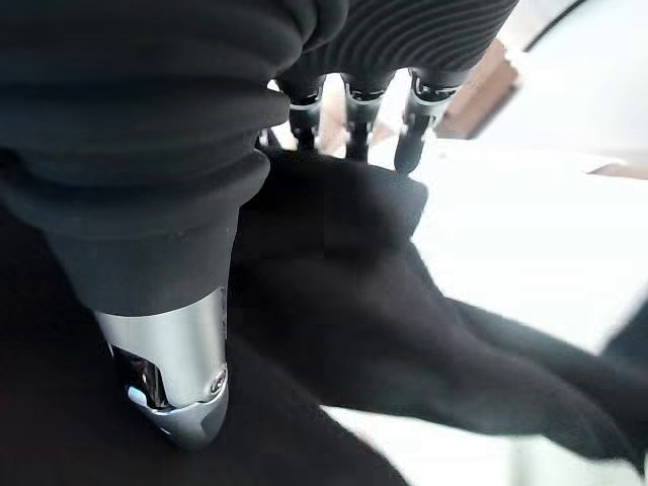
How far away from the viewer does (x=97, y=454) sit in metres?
0.074

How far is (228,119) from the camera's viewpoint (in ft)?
0.165

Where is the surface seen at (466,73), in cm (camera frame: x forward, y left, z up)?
(11.1, -5.3, 6.3)

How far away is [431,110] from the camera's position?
136mm

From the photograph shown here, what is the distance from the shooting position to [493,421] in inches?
5.43

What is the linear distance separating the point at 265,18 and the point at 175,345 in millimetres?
60

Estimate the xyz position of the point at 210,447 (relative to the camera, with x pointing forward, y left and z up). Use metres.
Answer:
(0.085, 0.027, -0.050)

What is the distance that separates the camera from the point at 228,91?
5.0 centimetres

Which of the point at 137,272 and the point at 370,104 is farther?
the point at 370,104

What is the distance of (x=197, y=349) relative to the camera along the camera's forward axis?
0.223 ft

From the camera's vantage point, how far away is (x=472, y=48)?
0.092m

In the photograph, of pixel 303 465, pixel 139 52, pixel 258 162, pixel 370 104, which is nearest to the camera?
pixel 139 52

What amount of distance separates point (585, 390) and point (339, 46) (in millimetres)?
191

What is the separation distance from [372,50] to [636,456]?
0.752ft

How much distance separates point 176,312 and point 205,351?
13mm

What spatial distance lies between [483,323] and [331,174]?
0.361ft

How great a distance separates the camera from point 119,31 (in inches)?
1.48

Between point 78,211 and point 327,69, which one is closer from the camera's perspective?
point 78,211

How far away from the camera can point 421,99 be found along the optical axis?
0.129m

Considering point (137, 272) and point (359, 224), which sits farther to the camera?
point (359, 224)

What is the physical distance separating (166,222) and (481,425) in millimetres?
151

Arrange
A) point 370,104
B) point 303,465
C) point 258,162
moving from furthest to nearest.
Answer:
point 370,104 → point 303,465 → point 258,162

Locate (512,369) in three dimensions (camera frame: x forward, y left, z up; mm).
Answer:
(146, -91, -51)
